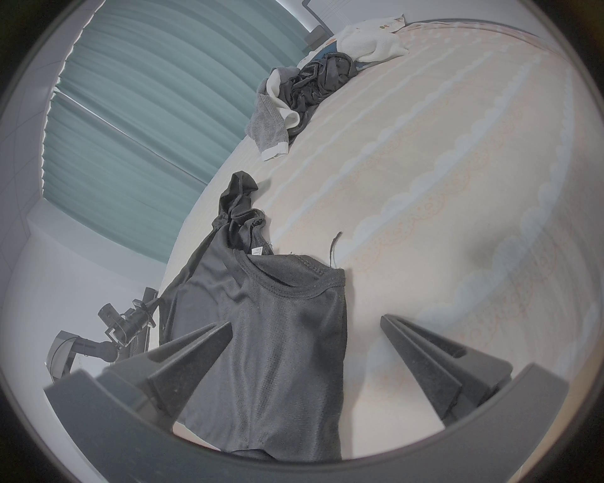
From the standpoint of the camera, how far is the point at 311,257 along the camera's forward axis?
0.14m

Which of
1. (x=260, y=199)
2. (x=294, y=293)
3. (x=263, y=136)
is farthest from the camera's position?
(x=263, y=136)

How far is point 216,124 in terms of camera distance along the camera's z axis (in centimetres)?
117.1

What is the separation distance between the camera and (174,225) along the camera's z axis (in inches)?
70.94

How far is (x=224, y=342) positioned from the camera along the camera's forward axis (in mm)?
82

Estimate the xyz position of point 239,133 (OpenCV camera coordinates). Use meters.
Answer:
(-0.577, -1.004, 1.296)

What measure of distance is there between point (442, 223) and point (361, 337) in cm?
8.8

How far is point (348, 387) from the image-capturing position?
7.9cm

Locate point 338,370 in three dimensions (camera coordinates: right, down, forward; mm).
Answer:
(23, 79, 83)

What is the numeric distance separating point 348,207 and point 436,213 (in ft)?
0.24

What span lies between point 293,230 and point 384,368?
0.485ft

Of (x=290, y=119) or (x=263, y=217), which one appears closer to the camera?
(x=263, y=217)

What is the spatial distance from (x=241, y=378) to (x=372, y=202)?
20.9 cm

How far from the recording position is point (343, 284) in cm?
11.1

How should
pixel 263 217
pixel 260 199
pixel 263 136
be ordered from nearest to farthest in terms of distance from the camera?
pixel 263 217, pixel 260 199, pixel 263 136

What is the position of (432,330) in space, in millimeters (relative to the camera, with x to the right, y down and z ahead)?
(69, 47, 65)

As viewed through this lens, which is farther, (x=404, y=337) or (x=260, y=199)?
(x=260, y=199)

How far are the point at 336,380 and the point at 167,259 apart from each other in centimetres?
300.8

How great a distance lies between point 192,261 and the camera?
15.22 inches

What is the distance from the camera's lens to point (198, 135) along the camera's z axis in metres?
1.19

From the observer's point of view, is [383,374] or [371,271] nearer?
[383,374]

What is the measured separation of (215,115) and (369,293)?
1733 mm

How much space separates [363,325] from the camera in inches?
3.63
